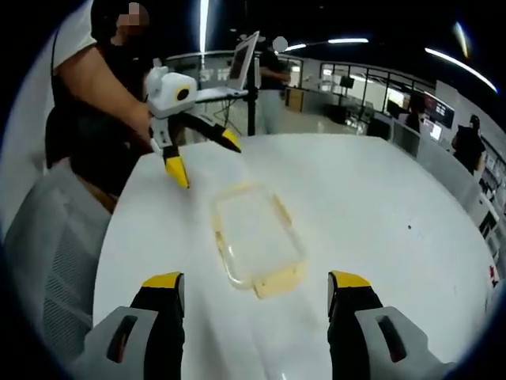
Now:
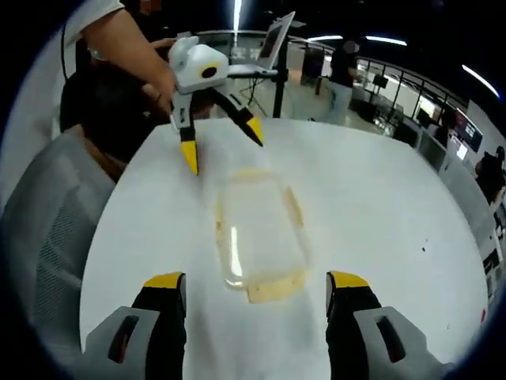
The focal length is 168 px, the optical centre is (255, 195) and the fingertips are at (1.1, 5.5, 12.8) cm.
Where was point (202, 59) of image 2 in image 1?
[174, 84]
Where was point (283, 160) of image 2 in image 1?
[265, 172]
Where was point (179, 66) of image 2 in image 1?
[155, 93]
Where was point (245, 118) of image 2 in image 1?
[220, 131]
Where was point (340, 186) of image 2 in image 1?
[321, 187]
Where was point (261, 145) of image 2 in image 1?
[239, 151]
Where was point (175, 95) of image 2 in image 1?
[152, 120]
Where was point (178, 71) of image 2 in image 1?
[154, 97]
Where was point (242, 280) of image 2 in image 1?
[246, 279]
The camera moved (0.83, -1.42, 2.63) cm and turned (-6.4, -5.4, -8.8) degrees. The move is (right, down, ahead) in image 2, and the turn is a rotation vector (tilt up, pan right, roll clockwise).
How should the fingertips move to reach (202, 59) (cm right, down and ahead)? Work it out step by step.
In image 1: (174, 84)
Lens distortion: too large to triangulate
Estimated depth ~ 15.4 cm
Right of the camera ~ -6.8 cm
Down from the camera ~ -17.3 cm
Offset = (right, down, depth) - fingertips = (-6.8, -17.3, 15.4) - (1.1, 5.5, 12.8) = (-7.9, -22.8, 2.6) cm
Is that point where the fingertips would close? no
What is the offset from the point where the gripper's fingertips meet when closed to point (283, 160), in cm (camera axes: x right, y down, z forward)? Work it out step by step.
In image 1: (265, 172)
Lens distortion: small
Without the rotation = (265, 172) rotated by (6.4, 5.4, 8.8) degrees = (286, 155)
Disparity in y = 155 - 160 = -5 px, too small to triangulate
Estimated depth ~ 33.1 cm
Right of the camera ~ 5.7 cm
Down from the camera ~ -7.1 cm
Offset = (right, down, depth) - fingertips = (5.7, -7.1, 33.1) - (1.1, 5.5, 12.8) = (4.6, -12.6, 20.3) cm
Is that point where the fingertips would close? no
